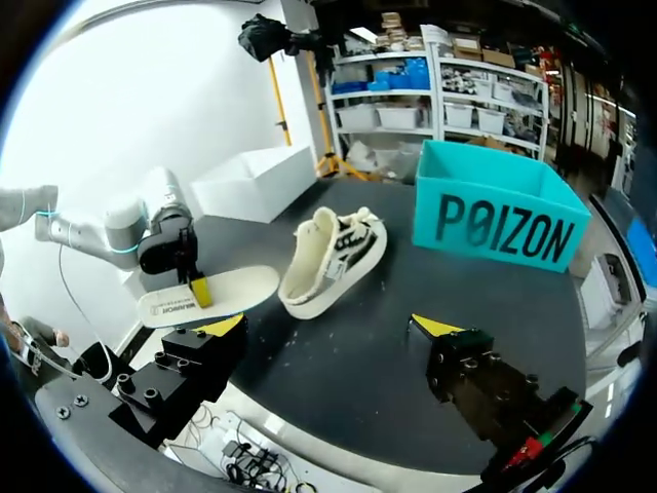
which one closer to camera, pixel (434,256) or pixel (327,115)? Pixel (434,256).
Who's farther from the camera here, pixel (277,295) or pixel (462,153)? Pixel (462,153).
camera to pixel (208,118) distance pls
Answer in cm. 130.1 centimeters.
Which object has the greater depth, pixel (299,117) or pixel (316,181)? Pixel (299,117).
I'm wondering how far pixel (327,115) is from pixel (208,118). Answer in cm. 140.8 centimeters.
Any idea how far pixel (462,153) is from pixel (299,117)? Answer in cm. 217.6 centimeters.
